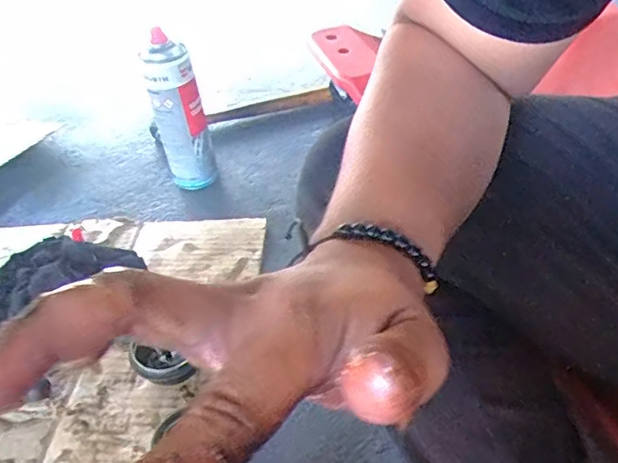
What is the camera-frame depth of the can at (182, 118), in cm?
72.8
